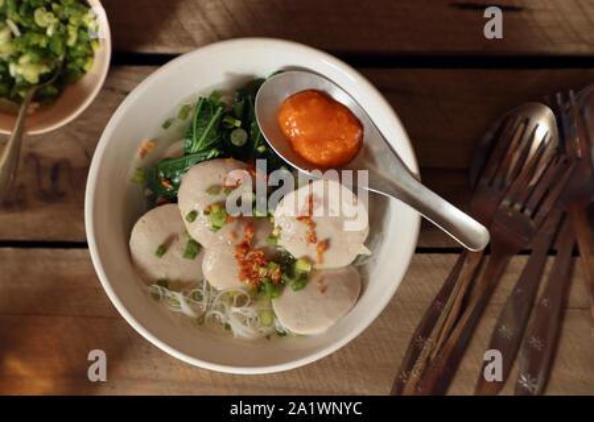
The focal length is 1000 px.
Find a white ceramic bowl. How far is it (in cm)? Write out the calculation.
Pixel: (130, 205)
Opposite edges: (159, 70), (312, 360)
Size in pixels = √((312 − 159)² + (360 − 70)²) = 328 px
Actual size ≈ 17.2 cm
Distance = focal length × actual size ÷ size in pixels = 1000 × 17.2 ÷ 328 = 52.4 cm
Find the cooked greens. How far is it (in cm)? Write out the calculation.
Pixel: (214, 137)
Opposite edges: (148, 185), (262, 82)
Size in pixels = √((262 − 148)² + (185 − 82)²) = 154 px
Actual size ≈ 8.4 cm
Distance = focal length × actual size ÷ size in pixels = 1000 × 8.4 ÷ 154 = 54.5 cm
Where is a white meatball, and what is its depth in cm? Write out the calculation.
Pixel: (326, 220)
Opposite edges: (276, 209), (366, 236)
Size in pixels = √((366 − 276)² + (236 − 209)²) = 94 px
Actual size ≈ 5.0 cm
Distance = focal length × actual size ÷ size in pixels = 1000 × 5.0 ÷ 94 = 53.2 cm
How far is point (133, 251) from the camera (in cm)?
53.2
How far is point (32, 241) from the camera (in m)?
0.57
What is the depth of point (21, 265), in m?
0.57
